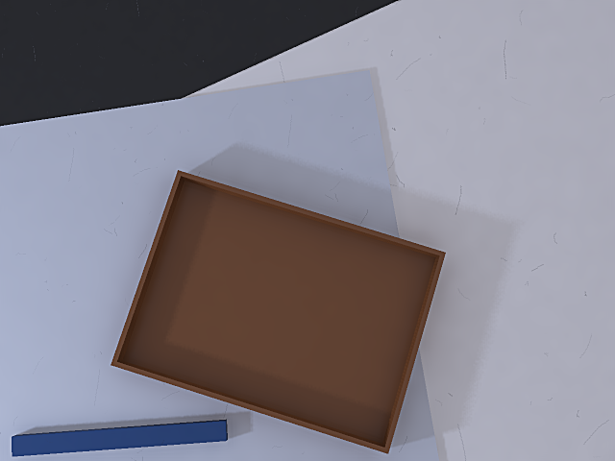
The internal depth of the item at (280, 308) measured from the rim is 0.7 inches.
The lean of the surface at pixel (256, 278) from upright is 90°.
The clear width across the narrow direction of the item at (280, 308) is 6.5 inches.
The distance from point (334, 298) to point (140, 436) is 7.9 inches.
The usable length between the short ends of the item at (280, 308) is 9.1 inches.
